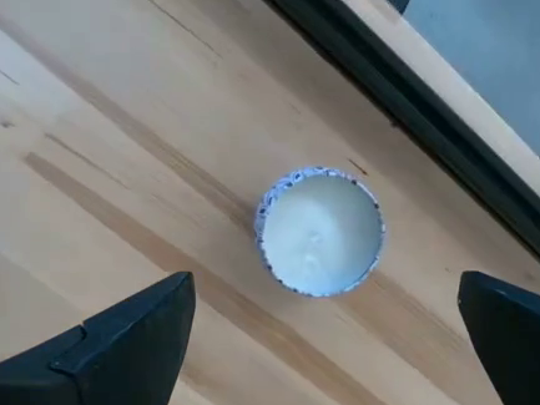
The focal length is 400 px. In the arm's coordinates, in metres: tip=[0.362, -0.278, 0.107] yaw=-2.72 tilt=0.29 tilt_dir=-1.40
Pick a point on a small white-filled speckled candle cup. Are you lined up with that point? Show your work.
Small white-filled speckled candle cup: at (319, 232)
Spot straight below the gripper: (305, 241)
Offset right in the picture ≈ 0.007 m
Offset up in the picture ≈ 0.004 m
Picture right, in the arm's axes = (cos(yaw), sin(yaw)) = (cos(-2.72), sin(-2.72)) = (-0.912, -0.409)
Picture up, in the arm's axes = (-sin(yaw), cos(yaw)) = (0.409, -0.912)
Move = offset right × picture right + offset up × picture up = 0.007 × (-0.912, -0.409) + 0.004 × (0.409, -0.912) = (-0.005, -0.007) m
Target = tip + move = (0.362, -0.278) + (-0.005, -0.007) = (0.357, -0.285) m
Length of the move = √((-0.005)² + (-0.007)²) = 0.009 m
Lined up (within 0.02 m)? 0.009 < 0.02, so yes
